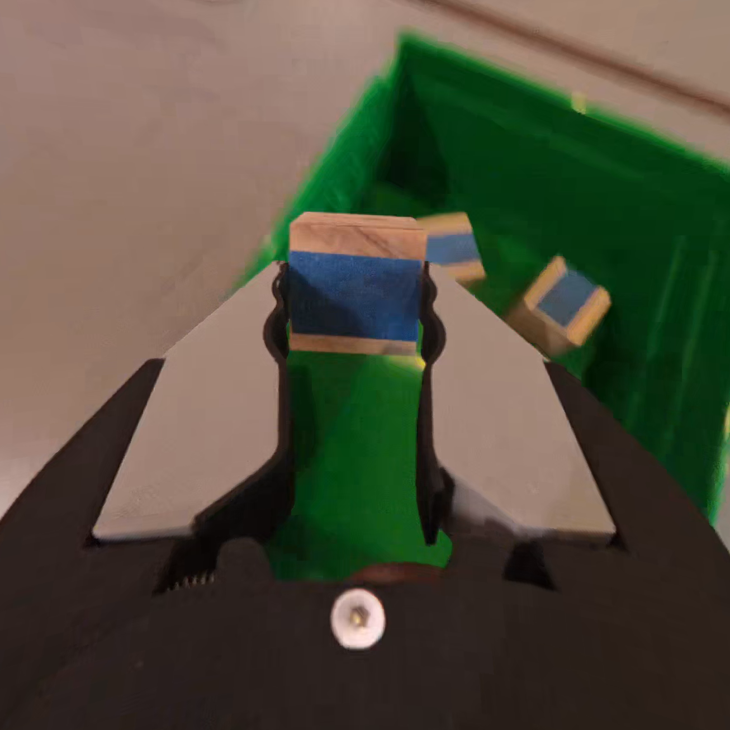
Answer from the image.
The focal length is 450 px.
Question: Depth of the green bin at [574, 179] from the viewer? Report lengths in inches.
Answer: Roughly 10.3 inches.

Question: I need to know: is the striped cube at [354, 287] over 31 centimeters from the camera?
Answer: No.

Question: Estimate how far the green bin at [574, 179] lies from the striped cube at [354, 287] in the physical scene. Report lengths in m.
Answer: Roughly 0.206 meters.

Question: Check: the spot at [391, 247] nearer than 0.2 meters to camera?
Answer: Yes.

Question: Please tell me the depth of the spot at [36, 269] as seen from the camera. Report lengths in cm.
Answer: Roughly 28.3 centimeters.

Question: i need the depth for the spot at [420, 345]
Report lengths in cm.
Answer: Roughly 28.5 centimeters.

